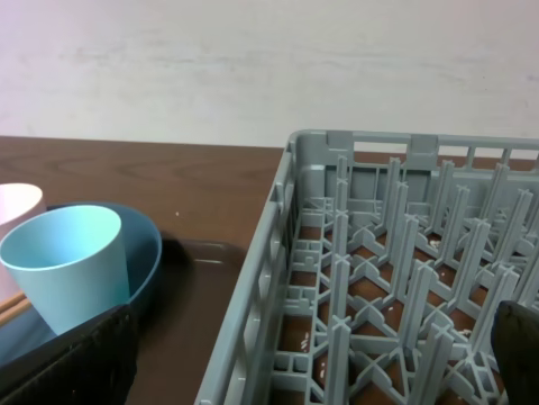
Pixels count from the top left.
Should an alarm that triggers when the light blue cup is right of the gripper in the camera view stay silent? yes
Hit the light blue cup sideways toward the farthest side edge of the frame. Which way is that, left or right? right
